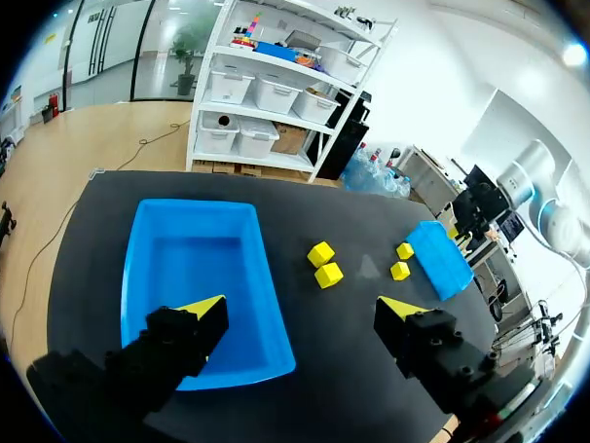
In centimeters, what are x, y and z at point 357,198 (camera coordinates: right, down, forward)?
(18.4, -6.9, 58.0)

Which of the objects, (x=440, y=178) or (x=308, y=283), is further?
(x=440, y=178)

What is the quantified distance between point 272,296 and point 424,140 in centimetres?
330.4

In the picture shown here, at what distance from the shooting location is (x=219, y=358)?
19.6 centimetres

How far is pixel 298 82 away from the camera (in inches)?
61.35

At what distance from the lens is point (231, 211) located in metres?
0.28

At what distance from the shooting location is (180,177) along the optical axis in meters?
0.37

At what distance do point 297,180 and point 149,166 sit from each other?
128.4cm

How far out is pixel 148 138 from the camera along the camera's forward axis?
1.44 m

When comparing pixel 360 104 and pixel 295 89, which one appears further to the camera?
pixel 360 104

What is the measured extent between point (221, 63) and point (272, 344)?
73.71 inches

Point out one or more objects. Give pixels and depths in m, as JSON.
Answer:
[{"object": "black bench", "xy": [350, 366], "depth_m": 0.243}]

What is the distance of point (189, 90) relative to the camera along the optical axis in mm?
2112

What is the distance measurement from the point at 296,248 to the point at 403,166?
3111 mm

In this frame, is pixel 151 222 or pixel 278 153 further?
pixel 278 153

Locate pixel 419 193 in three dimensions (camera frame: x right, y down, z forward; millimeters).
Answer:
(1933, -449, 2764)

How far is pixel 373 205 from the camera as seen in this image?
589mm

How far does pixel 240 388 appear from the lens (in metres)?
0.18
